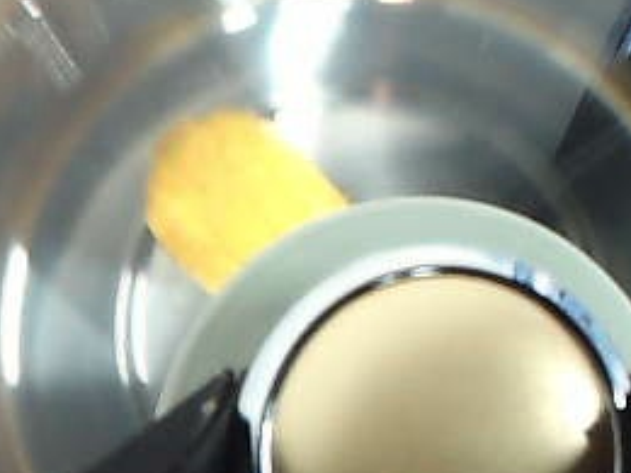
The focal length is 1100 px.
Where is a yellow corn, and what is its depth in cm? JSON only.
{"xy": [231, 192], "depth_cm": 27.7}
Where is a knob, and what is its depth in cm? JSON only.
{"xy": [438, 452], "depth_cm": 11.3}
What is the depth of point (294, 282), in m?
0.13
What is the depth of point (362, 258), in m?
0.12
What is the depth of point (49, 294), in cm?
27.8
